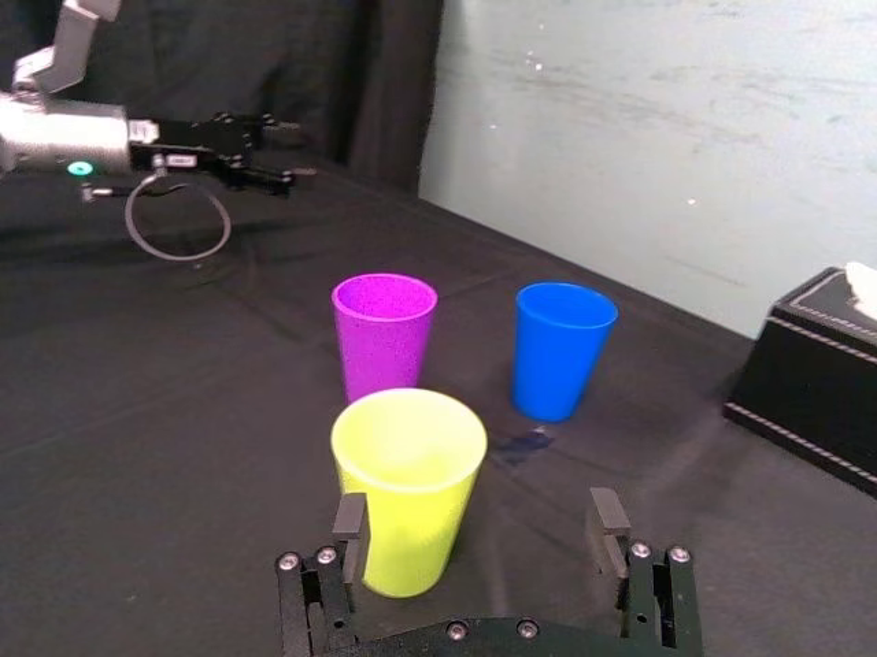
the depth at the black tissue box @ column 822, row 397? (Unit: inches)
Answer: 13.6 inches
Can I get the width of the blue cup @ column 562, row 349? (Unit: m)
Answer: 0.056 meters
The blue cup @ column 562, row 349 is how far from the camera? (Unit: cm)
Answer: 33.6 centimeters
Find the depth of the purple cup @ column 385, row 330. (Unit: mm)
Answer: 314 millimeters
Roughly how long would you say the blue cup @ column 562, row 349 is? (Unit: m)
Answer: 0.096 meters
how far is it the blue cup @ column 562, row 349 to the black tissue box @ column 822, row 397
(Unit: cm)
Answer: 17.4 centimeters
